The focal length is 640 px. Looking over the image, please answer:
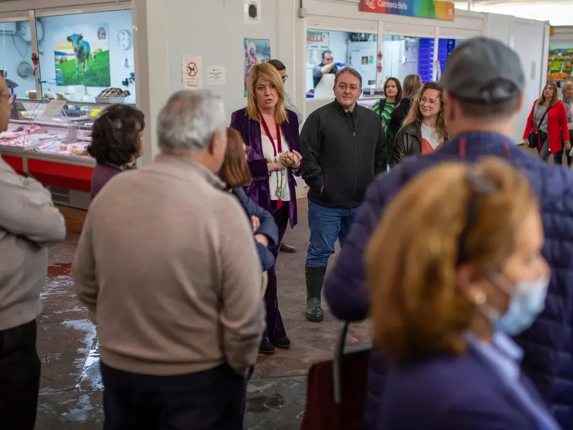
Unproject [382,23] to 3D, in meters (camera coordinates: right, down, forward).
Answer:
(1.54, -3.08, 10.27)

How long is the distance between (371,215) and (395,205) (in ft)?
1.88

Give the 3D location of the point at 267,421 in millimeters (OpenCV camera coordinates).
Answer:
(-101, 1075, 3346)

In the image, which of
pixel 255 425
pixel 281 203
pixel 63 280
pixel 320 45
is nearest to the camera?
pixel 255 425

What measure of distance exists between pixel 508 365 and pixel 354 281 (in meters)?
0.59

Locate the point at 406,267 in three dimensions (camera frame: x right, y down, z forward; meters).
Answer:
(0.19, 0.08, 1.00)

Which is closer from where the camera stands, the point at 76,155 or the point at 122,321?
the point at 122,321

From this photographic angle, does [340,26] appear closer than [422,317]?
No

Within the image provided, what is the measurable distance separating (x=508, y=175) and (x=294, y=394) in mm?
2776

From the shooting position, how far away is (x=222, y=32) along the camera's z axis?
284 inches

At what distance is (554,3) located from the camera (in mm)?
20168

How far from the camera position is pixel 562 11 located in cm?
2036

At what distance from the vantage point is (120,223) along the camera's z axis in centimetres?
190

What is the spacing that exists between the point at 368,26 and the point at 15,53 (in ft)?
17.1

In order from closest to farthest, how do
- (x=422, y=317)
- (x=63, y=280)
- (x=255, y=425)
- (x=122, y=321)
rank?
(x=422, y=317) < (x=122, y=321) < (x=255, y=425) < (x=63, y=280)

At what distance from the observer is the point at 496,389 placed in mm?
1021

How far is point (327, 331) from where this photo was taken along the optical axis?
4.55 meters

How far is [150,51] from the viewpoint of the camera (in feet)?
21.3

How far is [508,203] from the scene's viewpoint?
104cm

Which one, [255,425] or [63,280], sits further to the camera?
[63,280]

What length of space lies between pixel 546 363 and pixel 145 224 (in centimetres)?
113

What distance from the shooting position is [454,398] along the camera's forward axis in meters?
1.00

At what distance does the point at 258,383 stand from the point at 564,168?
2.56 metres
